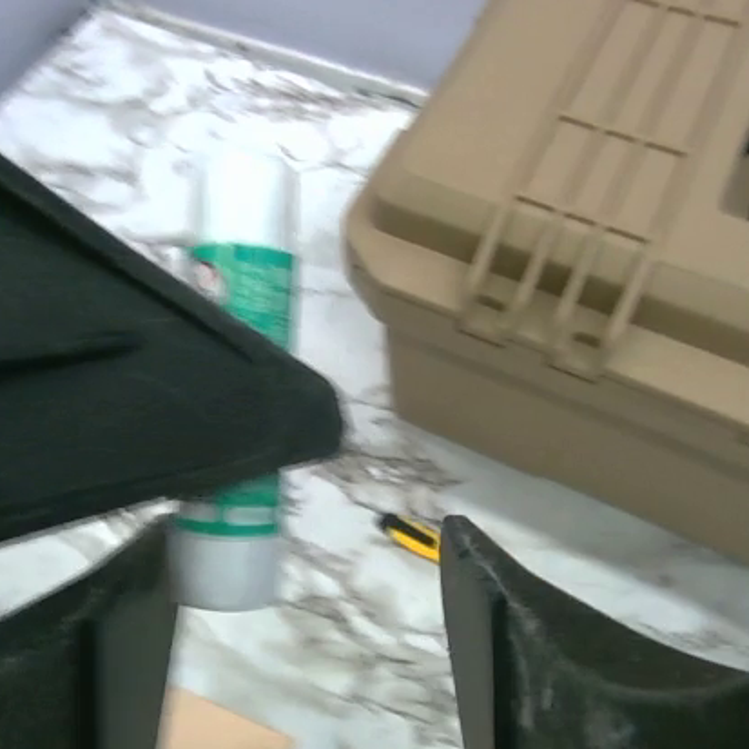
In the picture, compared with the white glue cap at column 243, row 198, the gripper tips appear lower.
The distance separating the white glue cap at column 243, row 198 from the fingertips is 0.07m.
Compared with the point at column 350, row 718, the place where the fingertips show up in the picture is higher.
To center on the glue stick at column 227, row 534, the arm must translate left.
